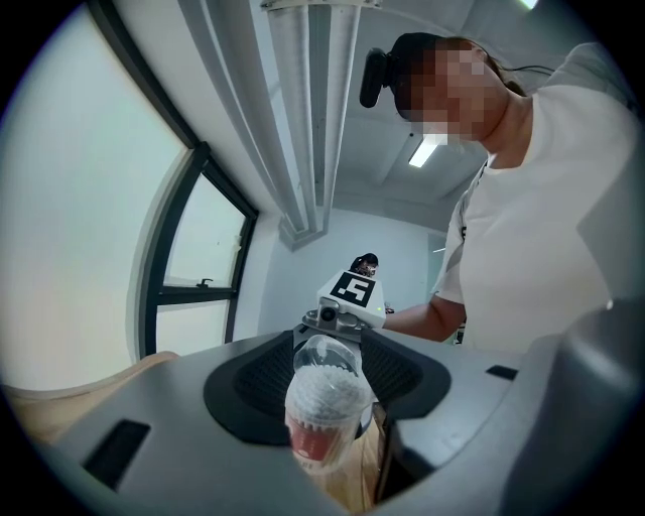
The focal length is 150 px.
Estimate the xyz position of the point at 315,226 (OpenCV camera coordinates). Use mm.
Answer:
(-119, -453, 2372)

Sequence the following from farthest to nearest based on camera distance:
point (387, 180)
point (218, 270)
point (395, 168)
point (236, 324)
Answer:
point (387, 180)
point (395, 168)
point (236, 324)
point (218, 270)

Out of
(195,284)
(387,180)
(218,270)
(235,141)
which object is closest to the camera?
(235,141)

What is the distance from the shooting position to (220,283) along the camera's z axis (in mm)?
1188

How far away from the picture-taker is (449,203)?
2746 mm

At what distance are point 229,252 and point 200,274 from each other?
0.381 metres

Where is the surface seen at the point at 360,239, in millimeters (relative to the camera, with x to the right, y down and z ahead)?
(628, -265, 2543)

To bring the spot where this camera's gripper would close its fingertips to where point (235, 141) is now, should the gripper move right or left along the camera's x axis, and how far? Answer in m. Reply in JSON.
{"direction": "left", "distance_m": 0.494}

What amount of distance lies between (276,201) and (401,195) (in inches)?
101.64

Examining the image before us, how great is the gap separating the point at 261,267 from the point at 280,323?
48.17 inches

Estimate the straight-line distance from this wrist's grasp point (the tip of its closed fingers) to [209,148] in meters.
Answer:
1.149

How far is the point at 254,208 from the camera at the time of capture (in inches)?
59.09

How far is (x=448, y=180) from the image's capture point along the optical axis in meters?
2.296

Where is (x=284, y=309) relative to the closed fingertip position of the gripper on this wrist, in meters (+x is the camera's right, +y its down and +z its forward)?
(-0.614, 0.811, 2.154)

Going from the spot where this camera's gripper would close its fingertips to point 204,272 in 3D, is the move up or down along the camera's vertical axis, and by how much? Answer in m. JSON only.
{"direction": "down", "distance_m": 0.082}

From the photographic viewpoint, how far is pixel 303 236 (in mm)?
2553

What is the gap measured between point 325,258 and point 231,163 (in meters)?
1.872

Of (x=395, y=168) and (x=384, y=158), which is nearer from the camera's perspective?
(x=384, y=158)

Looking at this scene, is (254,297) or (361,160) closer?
(254,297)

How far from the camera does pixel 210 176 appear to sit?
2.627 ft

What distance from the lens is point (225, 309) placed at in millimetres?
1293

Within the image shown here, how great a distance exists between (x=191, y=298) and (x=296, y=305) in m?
1.620

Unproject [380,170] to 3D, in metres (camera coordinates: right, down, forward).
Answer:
(1.032, -1.526, 2.461)

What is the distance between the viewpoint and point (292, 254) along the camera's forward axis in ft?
8.138

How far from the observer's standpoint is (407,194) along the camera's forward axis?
2.796 m

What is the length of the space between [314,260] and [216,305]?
5.189ft

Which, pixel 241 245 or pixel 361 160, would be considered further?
pixel 361 160
